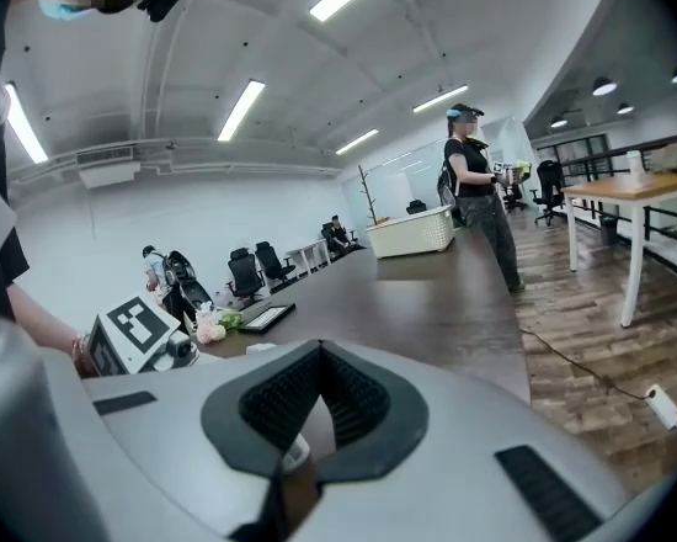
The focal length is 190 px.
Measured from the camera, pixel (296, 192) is 4.7 metres away.
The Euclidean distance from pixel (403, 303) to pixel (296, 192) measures 5.0 metres.
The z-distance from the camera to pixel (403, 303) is 0.4 metres.
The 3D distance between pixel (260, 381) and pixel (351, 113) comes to 5.5 metres.
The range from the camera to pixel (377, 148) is 4.8 metres.
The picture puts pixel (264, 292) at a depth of 3.7 metres.
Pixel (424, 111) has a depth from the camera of 3.7 metres.
